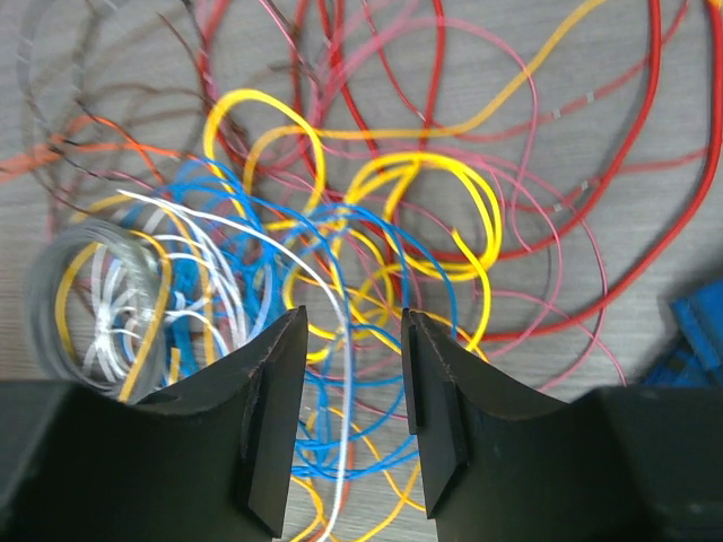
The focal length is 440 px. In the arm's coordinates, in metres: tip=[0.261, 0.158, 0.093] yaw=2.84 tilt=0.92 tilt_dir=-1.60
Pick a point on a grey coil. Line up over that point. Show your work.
Grey coil: pixel (46, 273)
Spot straight below the gripper: (405, 307)
Error right in the image ≈ -0.229 m
Error up in the image ≈ 0.013 m
Image right, in the arm's axes = (cos(yaw), sin(yaw)) = (cos(2.84), sin(2.84)) = (-0.955, 0.297)
Image up, in the arm's axes = (-sin(yaw), cos(yaw)) = (-0.297, -0.955)
Move = error right × image right + error up × image up = -0.229 × (-0.955, 0.297) + 0.013 × (-0.297, -0.955) = (0.215, -0.080) m
Goal = tip + move = (0.261, 0.158) + (0.215, -0.080) = (0.476, 0.078) m
Distance to move = √(0.215² + (-0.080)²) = 0.229 m
Lined up already (within 0.02 m)? 0.229 ≥ 0.02, so no
